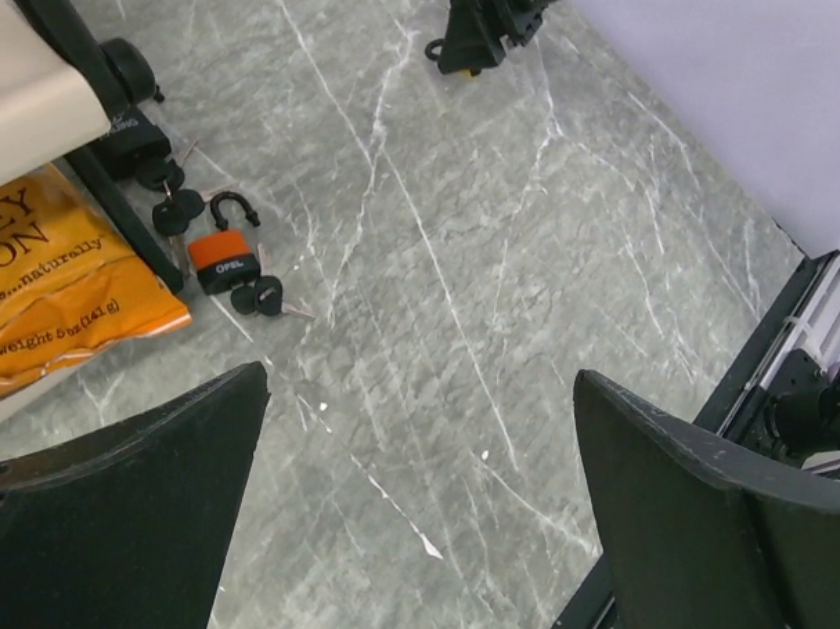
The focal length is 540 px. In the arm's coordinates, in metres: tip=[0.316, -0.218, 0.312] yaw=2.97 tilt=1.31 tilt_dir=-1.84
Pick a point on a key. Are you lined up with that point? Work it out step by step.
Key: pixel (170, 219)
Going straight down, the gripper lands at: (309, 486)
Offset right in the picture ≈ -0.132 m
Offset up in the picture ≈ 0.198 m
Picture right, in the arm's axes = (cos(yaw), sin(yaw)) = (cos(2.97), sin(2.97)) = (-0.985, 0.171)
Picture up, in the arm's axes = (-sin(yaw), cos(yaw)) = (-0.171, -0.985)
Move = offset right × picture right + offset up × picture up = -0.132 × (-0.985, 0.171) + 0.198 × (-0.171, -0.985) = (0.096, -0.218) m
New position = tip + move = (0.316, -0.218) + (0.096, -0.218) = (0.412, -0.436) m
Length of the move = √(0.096² + (-0.218)²) = 0.238 m
Lined up (within 0.02 m)? 0.238 ≥ 0.02, so no
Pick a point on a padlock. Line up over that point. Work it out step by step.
Padlock: pixel (226, 263)
Going straight down, the gripper lands at: (309, 486)
Offset right in the picture ≈ -0.084 m
Offset up in the picture ≈ 0.160 m
Picture right, in the arm's axes = (cos(yaw), sin(yaw)) = (cos(2.97), sin(2.97)) = (-0.985, 0.171)
Picture up, in the arm's axes = (-sin(yaw), cos(yaw)) = (-0.171, -0.985)
Move = offset right × picture right + offset up × picture up = -0.084 × (-0.985, 0.171) + 0.160 × (-0.171, -0.985) = (0.055, -0.172) m
New position = tip + move = (0.316, -0.218) + (0.055, -0.172) = (0.371, -0.390) m
Length of the move = √(0.055² + (-0.172)²) = 0.181 m
Lined up to begin with (within 0.02 m)? 0.181 ≥ 0.02, so no
